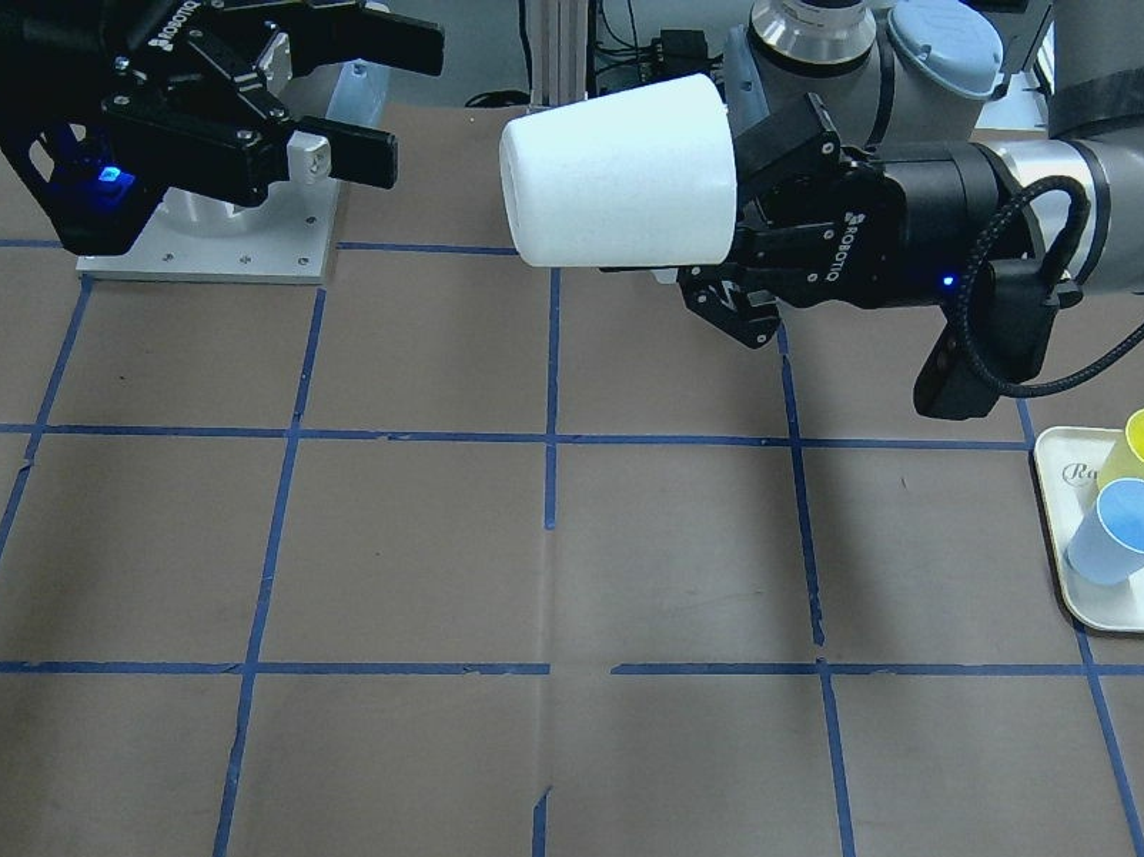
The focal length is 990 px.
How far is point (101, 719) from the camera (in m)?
0.812
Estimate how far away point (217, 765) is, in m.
0.797
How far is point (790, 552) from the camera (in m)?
0.923
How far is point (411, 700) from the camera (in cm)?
83.3
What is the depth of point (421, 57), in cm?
45.6
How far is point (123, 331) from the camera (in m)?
1.014
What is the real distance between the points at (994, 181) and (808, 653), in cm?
49.9
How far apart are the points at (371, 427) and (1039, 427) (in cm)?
66.6
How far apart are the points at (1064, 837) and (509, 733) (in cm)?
45.9
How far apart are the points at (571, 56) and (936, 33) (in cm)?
40.6
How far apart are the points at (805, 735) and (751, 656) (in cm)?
8.1
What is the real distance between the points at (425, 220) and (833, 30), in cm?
47.6
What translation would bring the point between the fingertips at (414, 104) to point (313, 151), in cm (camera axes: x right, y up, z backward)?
-3.0, -3.6, 4.1
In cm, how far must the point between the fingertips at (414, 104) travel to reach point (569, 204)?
9.8
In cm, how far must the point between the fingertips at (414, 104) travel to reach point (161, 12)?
10.8
